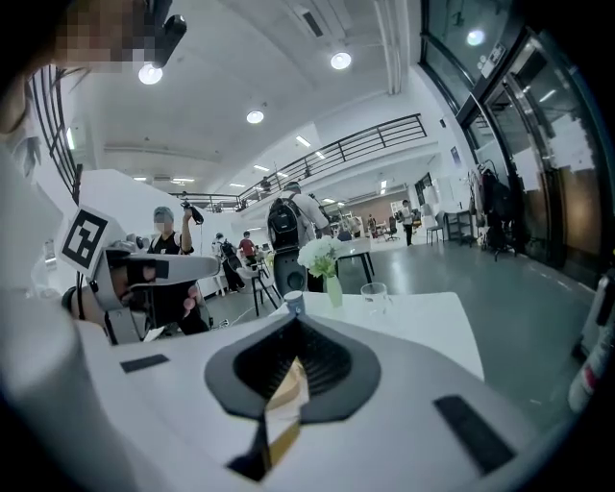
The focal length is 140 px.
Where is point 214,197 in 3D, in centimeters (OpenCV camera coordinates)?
(-332.2, -191.9, 512.4)

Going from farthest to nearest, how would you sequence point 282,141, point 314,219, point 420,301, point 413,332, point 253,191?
point 253,191, point 282,141, point 314,219, point 420,301, point 413,332

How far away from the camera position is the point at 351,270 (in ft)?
9.796

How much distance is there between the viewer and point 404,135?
9.187 ft

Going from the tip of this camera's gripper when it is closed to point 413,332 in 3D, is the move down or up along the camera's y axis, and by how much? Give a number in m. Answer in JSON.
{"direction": "down", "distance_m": 0.172}

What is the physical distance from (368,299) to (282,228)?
2.847ft

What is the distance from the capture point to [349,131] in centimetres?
348.3

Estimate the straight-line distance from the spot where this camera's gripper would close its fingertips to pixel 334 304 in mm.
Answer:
496

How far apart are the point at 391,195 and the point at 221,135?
5858 millimetres

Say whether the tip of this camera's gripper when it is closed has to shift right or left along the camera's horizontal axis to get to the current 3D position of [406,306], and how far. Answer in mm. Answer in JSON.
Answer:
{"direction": "right", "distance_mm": 366}

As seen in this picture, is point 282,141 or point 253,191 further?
point 253,191

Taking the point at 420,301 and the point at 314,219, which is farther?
the point at 314,219

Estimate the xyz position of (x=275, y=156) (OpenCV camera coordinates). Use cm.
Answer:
(-89.3, -342.3, 497.6)

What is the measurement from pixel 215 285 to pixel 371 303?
396.2cm

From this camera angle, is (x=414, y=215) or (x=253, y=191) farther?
(x=253, y=191)

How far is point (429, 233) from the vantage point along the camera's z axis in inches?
123.39

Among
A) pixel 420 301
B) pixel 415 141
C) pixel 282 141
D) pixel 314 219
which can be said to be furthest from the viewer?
pixel 282 141

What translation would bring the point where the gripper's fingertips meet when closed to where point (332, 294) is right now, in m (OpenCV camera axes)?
(0.140, 0.138, 0.435)

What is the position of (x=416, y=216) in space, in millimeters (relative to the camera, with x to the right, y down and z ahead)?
(3566, -885, 3641)

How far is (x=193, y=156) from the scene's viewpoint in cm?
401.0

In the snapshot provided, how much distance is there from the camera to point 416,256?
2.589 meters

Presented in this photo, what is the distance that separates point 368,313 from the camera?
1.433 ft

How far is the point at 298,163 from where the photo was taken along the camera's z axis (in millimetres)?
4644

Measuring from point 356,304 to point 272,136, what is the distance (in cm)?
545.0

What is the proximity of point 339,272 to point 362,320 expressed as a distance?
2.748m

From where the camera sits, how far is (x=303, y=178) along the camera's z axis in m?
4.647

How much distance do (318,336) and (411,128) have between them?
16.633ft
